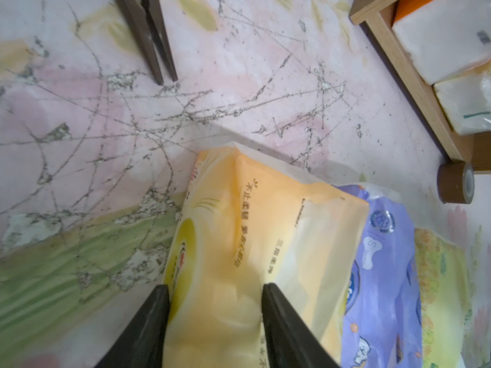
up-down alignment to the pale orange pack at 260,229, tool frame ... 30mm up
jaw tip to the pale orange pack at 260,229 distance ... 36mm
